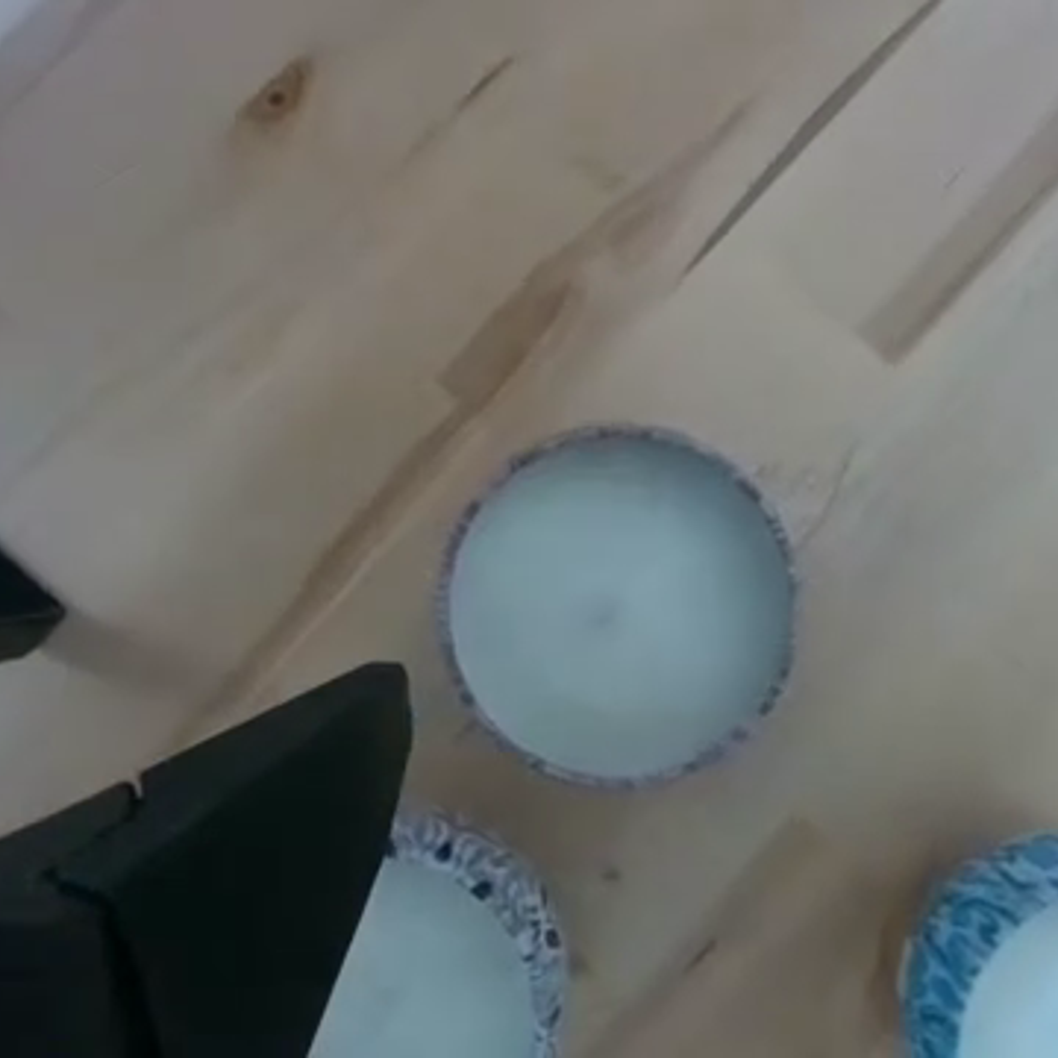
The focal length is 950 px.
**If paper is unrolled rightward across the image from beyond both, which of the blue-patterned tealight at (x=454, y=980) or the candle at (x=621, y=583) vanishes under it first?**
The blue-patterned tealight.

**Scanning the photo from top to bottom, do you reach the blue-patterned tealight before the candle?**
No.

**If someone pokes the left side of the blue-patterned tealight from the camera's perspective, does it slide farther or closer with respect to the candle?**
Closer.

